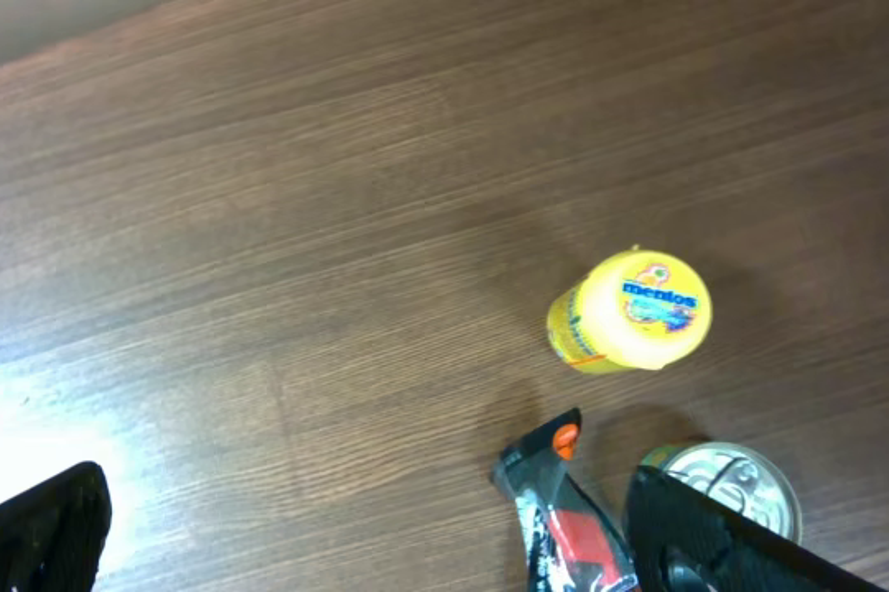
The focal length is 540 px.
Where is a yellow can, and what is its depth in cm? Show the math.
Location: (629, 319)
Edge pixels: (601, 264), (656, 369)
Apparent size = √((656 - 601)² + (369 - 264)²) = 119 px
Physical size ≈ 5.5 cm
Distance = focal length · physical size / apparent size = 540 · 5.5 / 119 = 25.0 cm
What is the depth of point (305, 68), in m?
0.393
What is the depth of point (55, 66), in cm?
41.0
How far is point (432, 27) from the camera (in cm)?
39.1
